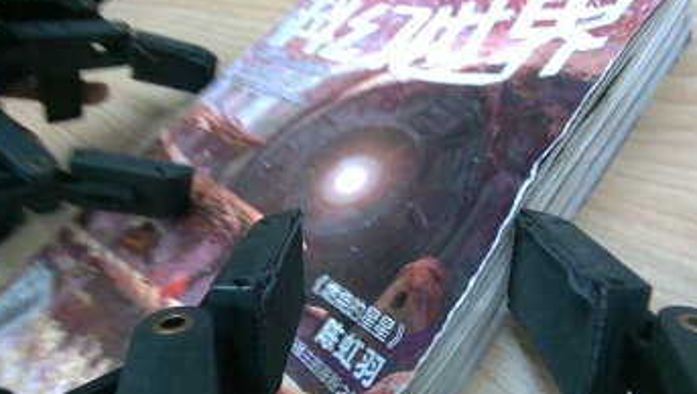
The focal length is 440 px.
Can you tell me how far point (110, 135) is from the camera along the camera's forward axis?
27.2 centimetres

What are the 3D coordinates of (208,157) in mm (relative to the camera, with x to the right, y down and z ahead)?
(-61, -17, 196)

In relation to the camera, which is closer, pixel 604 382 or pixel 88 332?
pixel 604 382

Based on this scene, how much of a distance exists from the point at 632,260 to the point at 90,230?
20.8 cm

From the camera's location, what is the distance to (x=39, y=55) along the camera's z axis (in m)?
0.200

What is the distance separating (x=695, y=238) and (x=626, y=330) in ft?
0.206

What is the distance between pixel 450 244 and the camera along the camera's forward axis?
4.33 inches

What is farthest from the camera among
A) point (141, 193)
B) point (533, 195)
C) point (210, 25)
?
point (210, 25)

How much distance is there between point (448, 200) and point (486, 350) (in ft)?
0.138

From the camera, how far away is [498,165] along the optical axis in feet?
0.399

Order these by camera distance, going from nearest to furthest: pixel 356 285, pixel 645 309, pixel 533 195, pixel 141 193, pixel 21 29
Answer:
1. pixel 645 309
2. pixel 533 195
3. pixel 356 285
4. pixel 141 193
5. pixel 21 29

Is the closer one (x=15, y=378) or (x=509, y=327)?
(x=509, y=327)

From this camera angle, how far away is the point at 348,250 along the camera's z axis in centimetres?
12.9

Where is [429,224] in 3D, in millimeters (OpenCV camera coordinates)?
(23, 8, 124)

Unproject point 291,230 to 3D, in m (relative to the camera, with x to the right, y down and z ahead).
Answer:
(-0.011, 0.007, 0.089)

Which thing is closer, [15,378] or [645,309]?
[645,309]

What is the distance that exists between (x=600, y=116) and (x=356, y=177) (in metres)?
0.075

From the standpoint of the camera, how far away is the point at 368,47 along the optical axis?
19.3 cm

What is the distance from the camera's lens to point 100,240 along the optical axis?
0.631 feet

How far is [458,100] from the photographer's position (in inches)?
5.78

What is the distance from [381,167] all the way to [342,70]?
0.211 feet

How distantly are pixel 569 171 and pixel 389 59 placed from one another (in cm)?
9.2

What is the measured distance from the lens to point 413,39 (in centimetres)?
18.1
